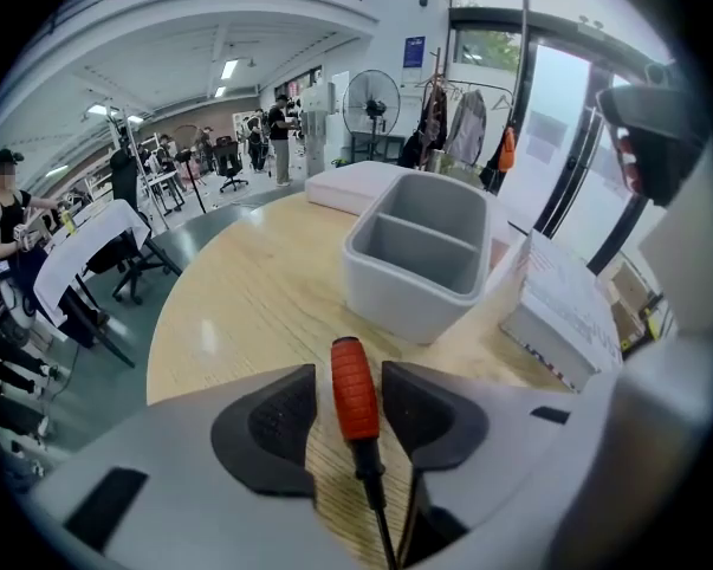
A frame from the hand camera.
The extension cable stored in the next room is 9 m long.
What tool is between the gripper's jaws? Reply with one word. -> Screwdriver
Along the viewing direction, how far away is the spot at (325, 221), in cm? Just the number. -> 26.5
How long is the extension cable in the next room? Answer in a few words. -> 9 m
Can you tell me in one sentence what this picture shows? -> A gripper is positioned around a red-handled screwdriver on a wooden table with a grey divided container and white boxes, in a busy workspace with people, a large fan and a clothes rack in the background.
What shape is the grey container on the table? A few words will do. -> Rectangular with rounded corners
